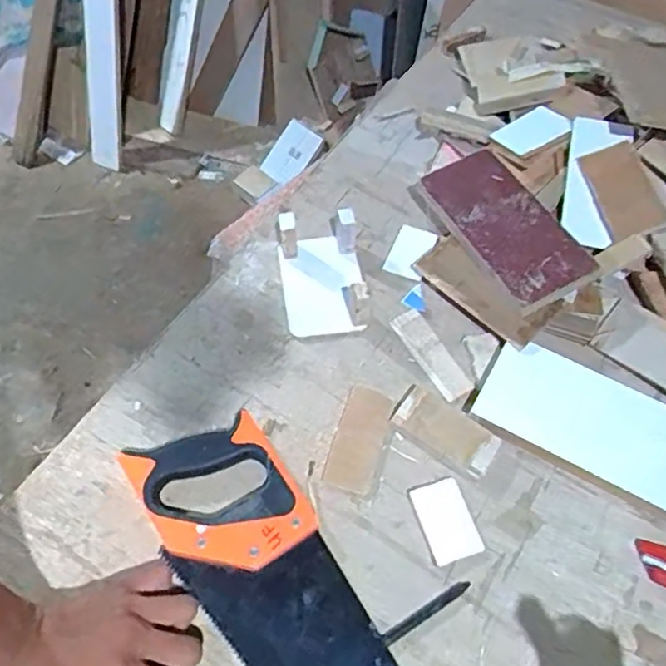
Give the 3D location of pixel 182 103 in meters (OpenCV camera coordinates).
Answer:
(-0.413, -0.630, 1.723)

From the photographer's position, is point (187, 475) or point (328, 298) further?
point (328, 298)

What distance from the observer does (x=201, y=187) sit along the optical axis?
67.66 inches

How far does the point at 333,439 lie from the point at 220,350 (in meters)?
0.142

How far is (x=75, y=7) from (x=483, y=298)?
1.436m

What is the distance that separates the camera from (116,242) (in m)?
1.606

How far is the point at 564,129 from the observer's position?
0.680m

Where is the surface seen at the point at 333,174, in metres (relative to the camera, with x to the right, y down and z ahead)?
(0.001, -0.189, 0.745)

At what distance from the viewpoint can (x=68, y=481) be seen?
544mm

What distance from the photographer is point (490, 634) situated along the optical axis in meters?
0.484

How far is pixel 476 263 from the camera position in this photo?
24.71 inches

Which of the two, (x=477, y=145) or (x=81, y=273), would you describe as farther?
(x=81, y=273)

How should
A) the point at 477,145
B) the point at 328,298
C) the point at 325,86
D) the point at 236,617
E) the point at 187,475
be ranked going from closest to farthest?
the point at 236,617 → the point at 187,475 → the point at 328,298 → the point at 477,145 → the point at 325,86

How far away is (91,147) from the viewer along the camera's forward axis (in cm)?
174.1

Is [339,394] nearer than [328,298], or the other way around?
[339,394]

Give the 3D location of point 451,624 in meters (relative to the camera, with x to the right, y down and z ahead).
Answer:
(0.091, 0.224, 0.487)

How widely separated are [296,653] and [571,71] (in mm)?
688

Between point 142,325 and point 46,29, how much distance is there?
0.808 meters

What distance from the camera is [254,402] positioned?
58.8 cm

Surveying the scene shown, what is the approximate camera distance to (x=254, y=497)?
521 mm

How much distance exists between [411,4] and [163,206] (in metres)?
0.837

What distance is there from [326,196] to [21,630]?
502mm

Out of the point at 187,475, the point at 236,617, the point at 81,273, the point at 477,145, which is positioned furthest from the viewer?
the point at 81,273
